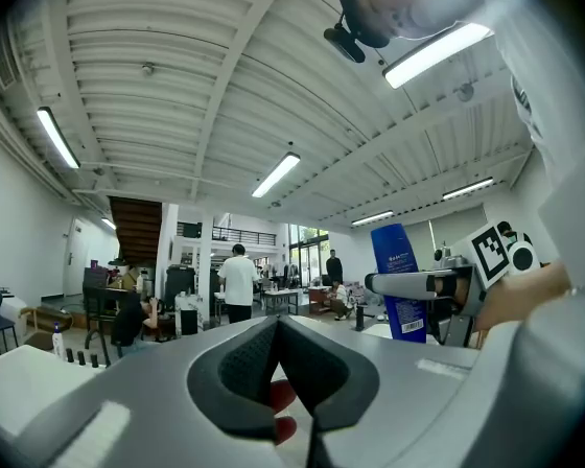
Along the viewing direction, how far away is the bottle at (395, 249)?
Approximately 19 cm.
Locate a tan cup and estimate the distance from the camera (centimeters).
No tan cup in this image.
